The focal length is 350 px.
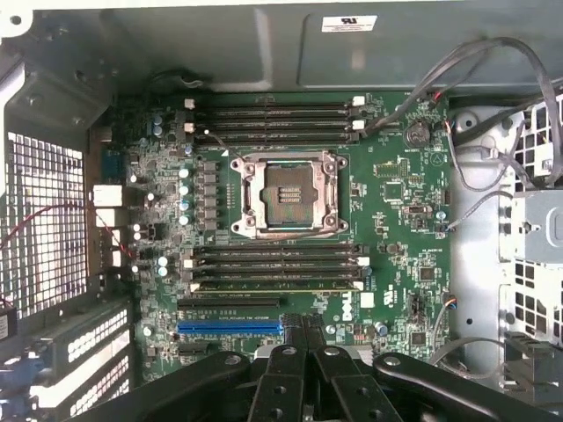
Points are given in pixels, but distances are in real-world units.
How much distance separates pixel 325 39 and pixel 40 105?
17.8cm

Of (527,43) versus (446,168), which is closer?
(527,43)

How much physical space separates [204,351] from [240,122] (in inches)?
8.04

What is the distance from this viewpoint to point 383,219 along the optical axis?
0.308 metres

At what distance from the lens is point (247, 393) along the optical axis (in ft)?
0.304

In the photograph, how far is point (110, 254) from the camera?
296 millimetres

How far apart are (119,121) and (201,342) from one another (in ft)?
0.694

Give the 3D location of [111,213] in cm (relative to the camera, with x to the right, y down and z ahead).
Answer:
(-13.9, -0.2, 28.3)

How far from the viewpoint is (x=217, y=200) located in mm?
307

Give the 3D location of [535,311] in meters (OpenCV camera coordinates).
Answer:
(0.219, 0.083, 0.294)

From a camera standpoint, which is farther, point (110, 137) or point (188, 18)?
point (110, 137)

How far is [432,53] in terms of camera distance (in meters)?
0.239

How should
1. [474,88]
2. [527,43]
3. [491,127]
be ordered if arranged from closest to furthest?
1. [527,43]
2. [474,88]
3. [491,127]

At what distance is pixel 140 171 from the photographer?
310 mm

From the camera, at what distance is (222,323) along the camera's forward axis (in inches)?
12.12

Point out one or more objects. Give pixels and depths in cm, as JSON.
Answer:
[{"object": "motherboard", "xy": [387, 228], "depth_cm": 30.8}]

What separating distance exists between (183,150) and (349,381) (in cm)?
26.5

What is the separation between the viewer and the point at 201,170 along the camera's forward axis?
0.309 m
